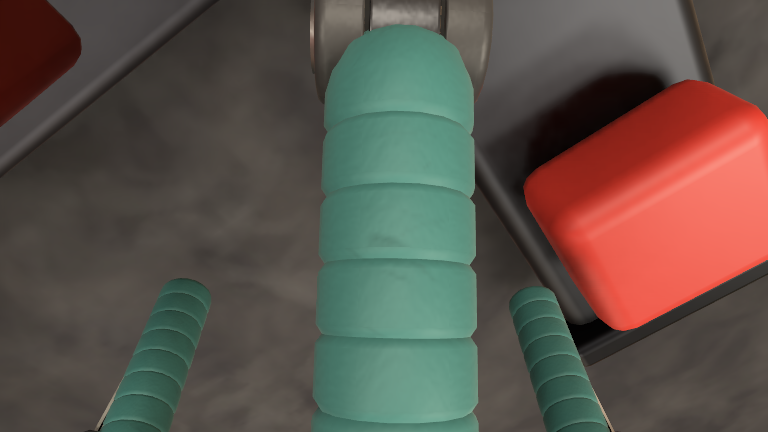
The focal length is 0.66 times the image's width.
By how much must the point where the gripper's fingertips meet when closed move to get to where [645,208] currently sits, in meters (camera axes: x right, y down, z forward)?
(0.071, -0.002, -0.002)

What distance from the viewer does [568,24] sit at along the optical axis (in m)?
0.139

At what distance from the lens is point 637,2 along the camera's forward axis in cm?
13.8

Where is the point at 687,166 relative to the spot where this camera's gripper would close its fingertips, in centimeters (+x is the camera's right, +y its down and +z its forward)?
(7.9, -1.3, -0.6)

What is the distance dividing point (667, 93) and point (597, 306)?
0.064m

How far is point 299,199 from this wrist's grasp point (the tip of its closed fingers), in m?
0.076

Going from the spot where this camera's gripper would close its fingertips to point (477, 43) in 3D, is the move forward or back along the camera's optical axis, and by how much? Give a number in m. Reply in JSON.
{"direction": "back", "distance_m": 0.086}

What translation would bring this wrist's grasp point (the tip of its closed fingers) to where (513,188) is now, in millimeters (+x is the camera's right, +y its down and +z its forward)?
(46, -9, 35)

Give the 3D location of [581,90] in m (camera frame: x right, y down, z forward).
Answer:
(0.058, -0.037, 0.150)

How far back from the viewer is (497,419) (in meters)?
0.301

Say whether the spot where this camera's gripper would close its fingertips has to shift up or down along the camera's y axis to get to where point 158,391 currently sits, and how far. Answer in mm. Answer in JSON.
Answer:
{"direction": "down", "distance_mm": 39}

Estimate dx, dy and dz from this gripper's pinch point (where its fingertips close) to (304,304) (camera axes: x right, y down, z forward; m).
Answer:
(-0.032, 0.040, 0.100)

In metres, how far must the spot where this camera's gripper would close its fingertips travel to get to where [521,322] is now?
0.052

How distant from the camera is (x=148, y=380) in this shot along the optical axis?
11.6 cm

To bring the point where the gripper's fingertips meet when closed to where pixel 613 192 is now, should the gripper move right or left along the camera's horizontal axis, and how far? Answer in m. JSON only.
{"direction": "right", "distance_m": 0.063}

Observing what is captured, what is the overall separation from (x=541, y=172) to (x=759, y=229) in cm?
5.9

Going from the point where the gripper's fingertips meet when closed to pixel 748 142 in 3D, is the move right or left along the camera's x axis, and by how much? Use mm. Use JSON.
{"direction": "right", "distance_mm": 92}

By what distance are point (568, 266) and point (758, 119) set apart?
0.058m

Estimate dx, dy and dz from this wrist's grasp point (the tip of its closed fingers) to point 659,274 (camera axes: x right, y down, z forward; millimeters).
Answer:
(81, 16, 12)

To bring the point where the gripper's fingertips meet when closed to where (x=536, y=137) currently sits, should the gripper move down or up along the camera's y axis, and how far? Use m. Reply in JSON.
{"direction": "up", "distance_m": 0.025}
